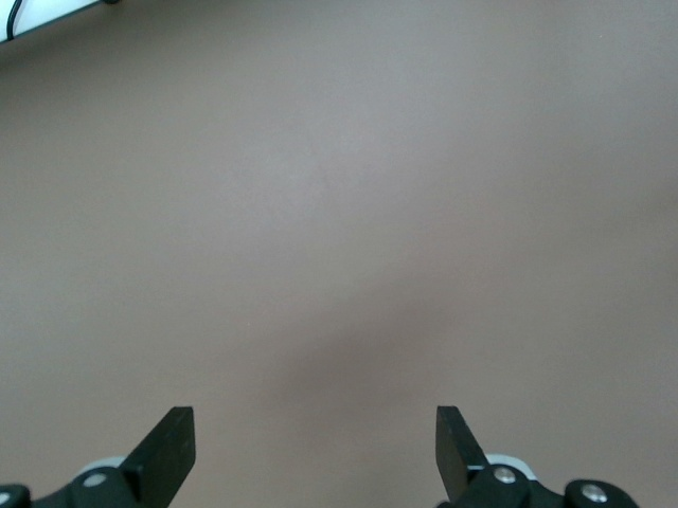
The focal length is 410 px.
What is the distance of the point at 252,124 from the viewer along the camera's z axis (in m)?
0.544

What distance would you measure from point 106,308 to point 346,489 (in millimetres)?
423

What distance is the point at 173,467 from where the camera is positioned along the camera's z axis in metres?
0.133

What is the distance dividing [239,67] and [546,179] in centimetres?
43.8

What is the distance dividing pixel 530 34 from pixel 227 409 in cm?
65.7

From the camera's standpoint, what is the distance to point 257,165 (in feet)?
1.800

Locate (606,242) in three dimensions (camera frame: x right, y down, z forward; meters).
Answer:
(0.368, -0.022, 0.567)

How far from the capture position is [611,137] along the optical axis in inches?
21.87

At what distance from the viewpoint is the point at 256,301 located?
56.3 centimetres

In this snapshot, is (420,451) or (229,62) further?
(420,451)

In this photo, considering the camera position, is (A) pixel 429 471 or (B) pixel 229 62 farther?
(A) pixel 429 471

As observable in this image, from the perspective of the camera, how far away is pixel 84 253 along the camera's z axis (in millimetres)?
553

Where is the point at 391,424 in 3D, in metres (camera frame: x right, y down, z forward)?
(0.070, 0.236, 0.580)

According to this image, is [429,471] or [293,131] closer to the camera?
[293,131]

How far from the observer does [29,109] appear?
0.536m

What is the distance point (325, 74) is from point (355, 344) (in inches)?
14.42

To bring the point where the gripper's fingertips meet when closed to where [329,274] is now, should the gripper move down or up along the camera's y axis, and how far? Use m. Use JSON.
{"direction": "up", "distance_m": 0.040}

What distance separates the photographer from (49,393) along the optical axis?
56.7 cm

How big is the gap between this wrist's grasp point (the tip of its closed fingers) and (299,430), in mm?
454

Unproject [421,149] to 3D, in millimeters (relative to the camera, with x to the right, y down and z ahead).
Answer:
(106, -147, 552)

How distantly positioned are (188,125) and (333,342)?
352 millimetres

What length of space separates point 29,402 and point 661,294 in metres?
0.899

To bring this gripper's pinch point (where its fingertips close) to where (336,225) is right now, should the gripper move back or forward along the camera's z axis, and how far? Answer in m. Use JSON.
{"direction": "forward", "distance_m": 0.393}

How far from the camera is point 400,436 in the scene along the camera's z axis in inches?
22.88

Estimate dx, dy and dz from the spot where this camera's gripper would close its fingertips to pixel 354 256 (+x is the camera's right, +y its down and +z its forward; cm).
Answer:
(2.7, -6.5, 39.6)
